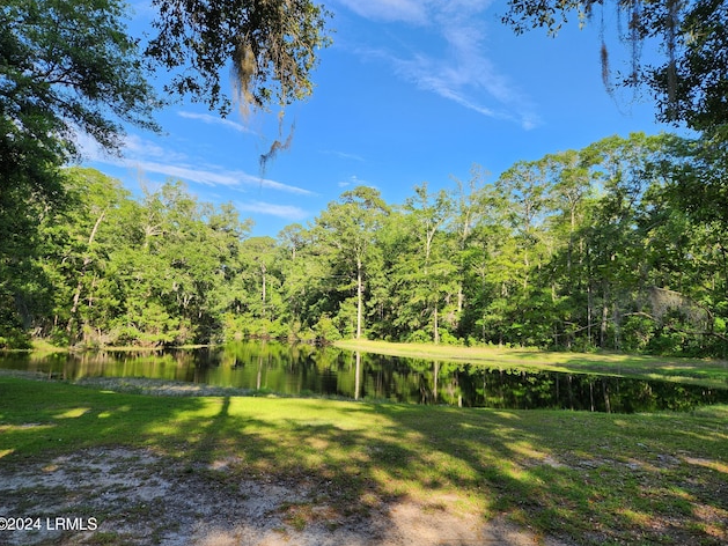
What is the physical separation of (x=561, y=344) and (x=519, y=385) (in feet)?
71.6

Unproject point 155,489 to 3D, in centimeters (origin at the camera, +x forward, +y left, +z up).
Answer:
(504, 260, -271)

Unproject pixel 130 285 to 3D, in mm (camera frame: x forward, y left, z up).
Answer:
(37353, 21650, -1134)

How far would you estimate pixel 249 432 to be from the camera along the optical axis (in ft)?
26.7

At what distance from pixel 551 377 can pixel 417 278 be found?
25.8m

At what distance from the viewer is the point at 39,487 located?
16.2 ft

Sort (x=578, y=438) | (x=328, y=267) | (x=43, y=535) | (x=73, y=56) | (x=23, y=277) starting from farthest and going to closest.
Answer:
(x=328, y=267)
(x=23, y=277)
(x=73, y=56)
(x=578, y=438)
(x=43, y=535)

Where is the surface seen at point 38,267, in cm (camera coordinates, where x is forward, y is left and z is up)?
(2007, 1618, 26)

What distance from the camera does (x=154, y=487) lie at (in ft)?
16.8

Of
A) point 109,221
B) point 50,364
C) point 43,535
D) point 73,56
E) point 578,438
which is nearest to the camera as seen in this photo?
point 43,535

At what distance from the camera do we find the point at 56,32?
9880mm

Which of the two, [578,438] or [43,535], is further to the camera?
[578,438]

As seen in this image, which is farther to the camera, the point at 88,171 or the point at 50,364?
the point at 88,171

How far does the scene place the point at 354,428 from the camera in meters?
8.77

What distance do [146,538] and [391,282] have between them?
2077 inches

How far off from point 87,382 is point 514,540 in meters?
20.2

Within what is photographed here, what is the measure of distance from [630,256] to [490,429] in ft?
16.6

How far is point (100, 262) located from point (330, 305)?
33.8 m

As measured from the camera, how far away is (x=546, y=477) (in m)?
5.68

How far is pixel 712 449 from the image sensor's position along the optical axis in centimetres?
733

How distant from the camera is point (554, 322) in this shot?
40.1 m

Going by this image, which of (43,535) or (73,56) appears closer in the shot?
(43,535)

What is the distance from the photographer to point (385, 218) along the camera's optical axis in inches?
2365
